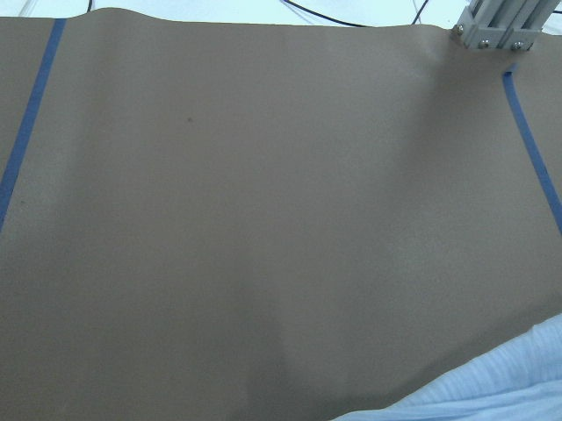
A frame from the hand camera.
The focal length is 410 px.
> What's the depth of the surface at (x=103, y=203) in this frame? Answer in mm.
281 millimetres.
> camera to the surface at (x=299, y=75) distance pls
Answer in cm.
35.4 centimetres.
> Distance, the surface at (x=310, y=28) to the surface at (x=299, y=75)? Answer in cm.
6.3 centimetres.
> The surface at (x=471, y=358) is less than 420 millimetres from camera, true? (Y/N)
Y.
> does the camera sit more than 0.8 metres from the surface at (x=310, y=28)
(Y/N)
N.
